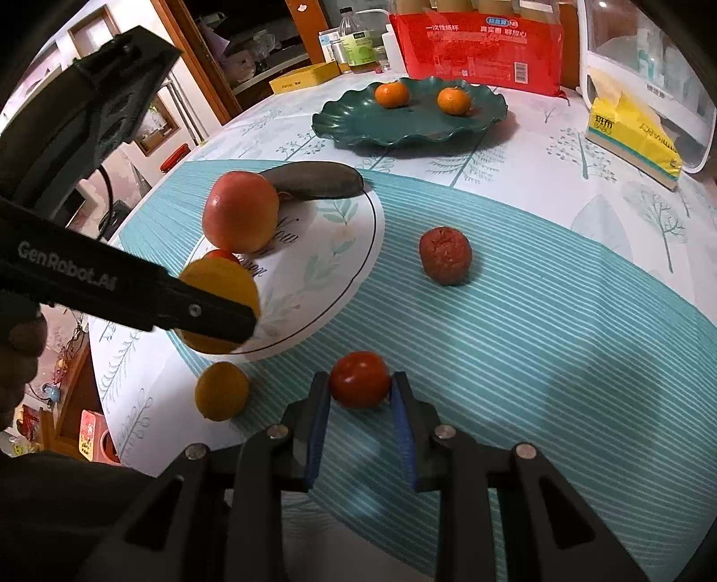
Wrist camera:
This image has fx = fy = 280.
1. Where along the depth axis is the spot at pixel (256, 451), counting from the camera? [inches]
2.6 inches.
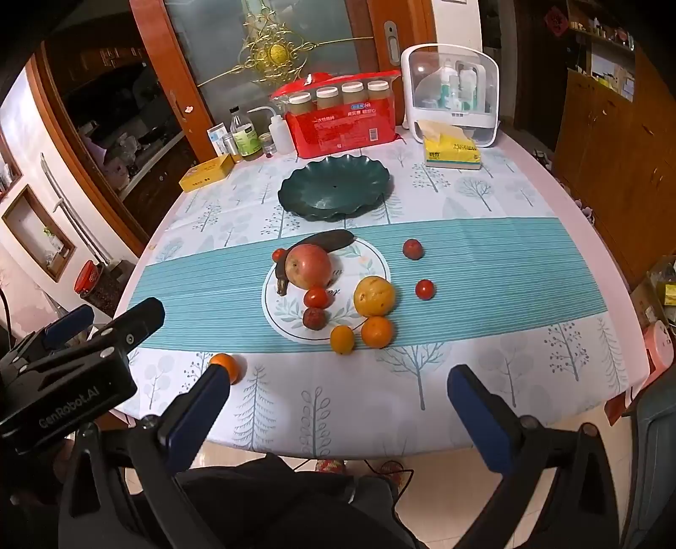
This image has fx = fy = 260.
2. Where along the depth axis is the spot at pixel (315, 290), counting from the camera? [inches]
14.3 inches.
